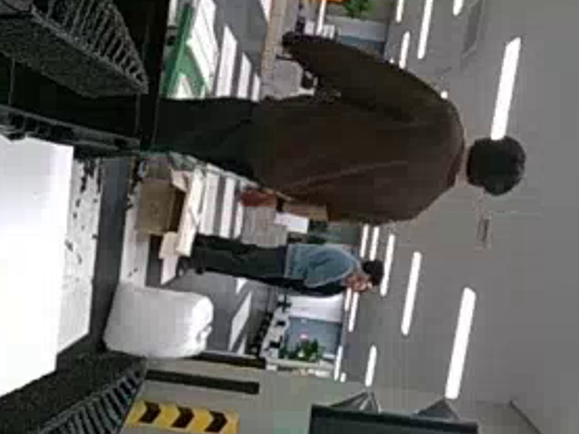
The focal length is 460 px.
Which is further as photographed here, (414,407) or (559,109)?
(559,109)

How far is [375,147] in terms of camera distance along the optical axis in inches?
61.11

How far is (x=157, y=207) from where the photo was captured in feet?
9.284

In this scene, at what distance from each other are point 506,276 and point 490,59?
2613 millimetres

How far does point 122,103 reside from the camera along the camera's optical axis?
46.6 cm

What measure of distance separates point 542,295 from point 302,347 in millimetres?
9077

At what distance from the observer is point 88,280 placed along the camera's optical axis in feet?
7.508

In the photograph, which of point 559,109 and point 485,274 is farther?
point 485,274

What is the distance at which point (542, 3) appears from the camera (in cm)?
383.1

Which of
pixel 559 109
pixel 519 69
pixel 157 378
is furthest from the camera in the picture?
pixel 519 69

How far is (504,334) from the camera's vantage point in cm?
350.8

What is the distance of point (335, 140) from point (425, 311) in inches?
193.99

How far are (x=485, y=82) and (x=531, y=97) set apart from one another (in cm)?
131.5

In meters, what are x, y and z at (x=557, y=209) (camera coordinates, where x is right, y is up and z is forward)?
(1.863, 0.051, 3.035)

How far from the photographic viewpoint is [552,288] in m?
2.926

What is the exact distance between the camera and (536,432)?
2.773 meters

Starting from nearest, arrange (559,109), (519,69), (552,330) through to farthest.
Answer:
(552,330) → (559,109) → (519,69)

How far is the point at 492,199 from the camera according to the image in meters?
4.276

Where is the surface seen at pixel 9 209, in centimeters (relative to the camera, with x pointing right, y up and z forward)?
(-29.6, 0.8, 49.6)

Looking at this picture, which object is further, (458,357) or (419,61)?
(419,61)

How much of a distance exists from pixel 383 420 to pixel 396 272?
651.5cm

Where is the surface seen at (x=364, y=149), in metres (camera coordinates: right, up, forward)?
(0.262, 0.234, 1.557)

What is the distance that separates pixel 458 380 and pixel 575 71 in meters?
2.931
